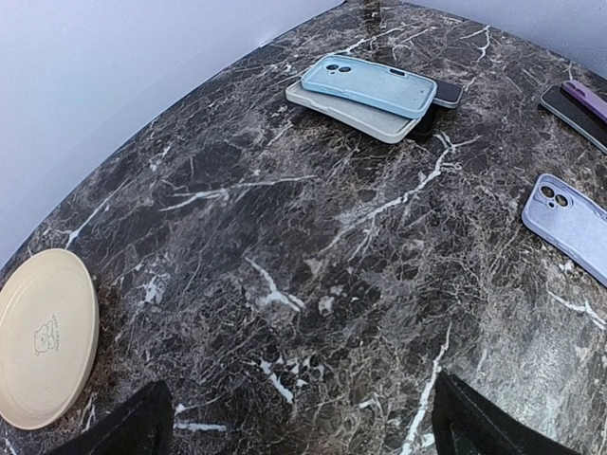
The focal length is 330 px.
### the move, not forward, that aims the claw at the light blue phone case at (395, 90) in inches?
4.2 inches right and 3.7 inches up

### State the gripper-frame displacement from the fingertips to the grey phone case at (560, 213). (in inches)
9.9 inches right, 0.1 inches up and 6.6 inches forward

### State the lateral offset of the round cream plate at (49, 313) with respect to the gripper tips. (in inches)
10.7 inches left

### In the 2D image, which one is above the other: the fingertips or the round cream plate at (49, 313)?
the round cream plate at (49, 313)

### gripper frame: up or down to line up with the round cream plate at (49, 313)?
down

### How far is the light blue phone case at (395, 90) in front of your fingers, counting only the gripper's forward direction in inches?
11.9 inches

